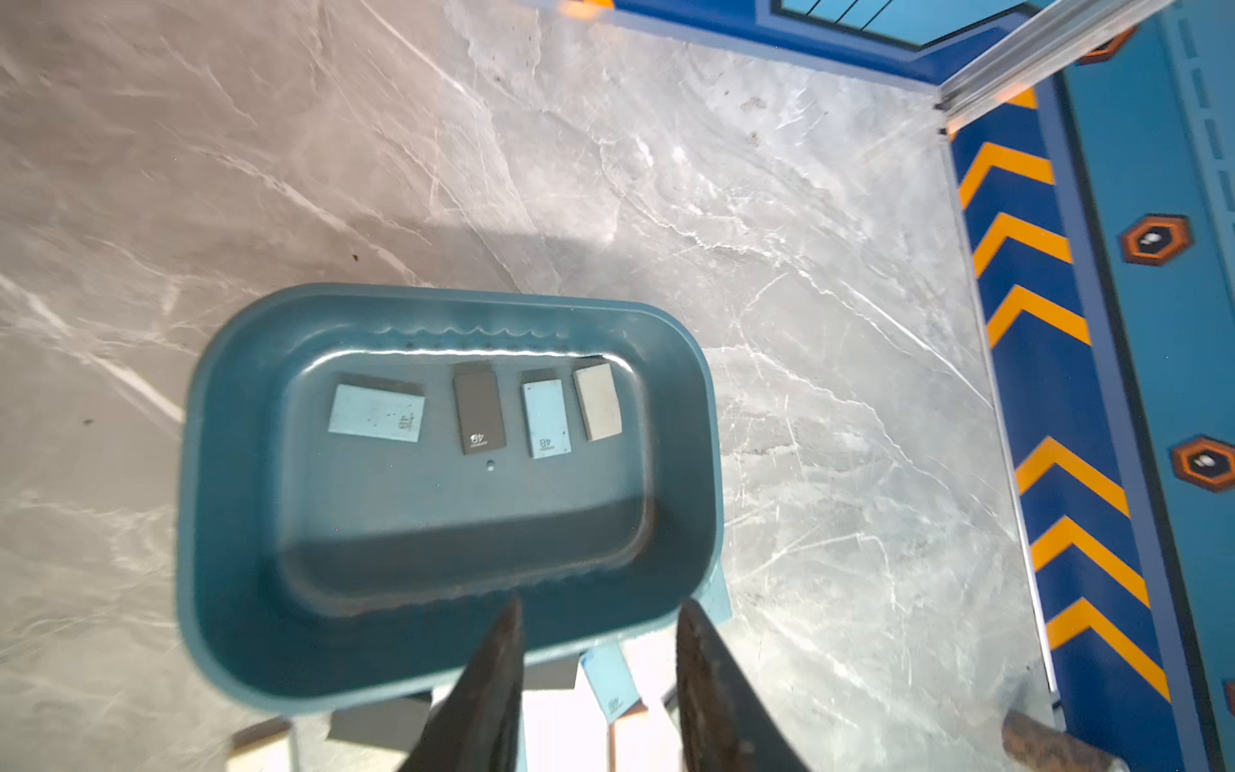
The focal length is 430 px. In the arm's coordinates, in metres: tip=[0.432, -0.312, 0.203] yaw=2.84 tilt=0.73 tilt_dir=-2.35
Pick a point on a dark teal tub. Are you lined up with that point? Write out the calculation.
Dark teal tub: pixel (357, 548)
Where the gripper would land if lowered vertically: (490, 518)
Gap right in the image ≈ -0.070 m
Gap up in the image ≈ -0.011 m
Image right, in the arm's axes = (cos(yaw), sin(yaw)) = (cos(2.84), sin(2.84)) = (-0.955, 0.297)
Image up, in the arm's axes = (-sin(yaw), cos(yaw)) = (-0.297, -0.955)
Move = gap right · image right + gap up · image up = -0.070 · (-0.955, 0.297) + (-0.011) · (-0.297, -0.955) = (0.070, -0.010) m
Goal = tip + move = (0.432, -0.312) + (0.070, -0.010) = (0.502, -0.322) m
Distance to move = √(0.070² + (-0.010)²) = 0.071 m
Lined up (within 0.02 m)? 0.071 ≥ 0.02, so no
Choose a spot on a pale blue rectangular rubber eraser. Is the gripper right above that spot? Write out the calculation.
Pale blue rectangular rubber eraser: pixel (366, 413)
Where the gripper would land if lowered vertically: (490, 518)
Gap right in the image ≈ -0.069 m
Gap up in the image ≈ 0.056 m
Image right, in the arm's axes = (cos(yaw), sin(yaw)) = (cos(2.84), sin(2.84)) = (-0.955, 0.297)
Image up, in the arm's axes = (-sin(yaw), cos(yaw)) = (-0.297, -0.955)
Move = gap right · image right + gap up · image up = -0.069 · (-0.955, 0.297) + 0.056 · (-0.297, -0.955) = (0.049, -0.074) m
Goal = tip + move = (0.432, -0.312) + (0.049, -0.074) = (0.481, -0.386) m
Distance to move = √(0.049² + (-0.074)²) = 0.089 m
Lined up (within 0.02 m)? 0.089 ≥ 0.02, so no
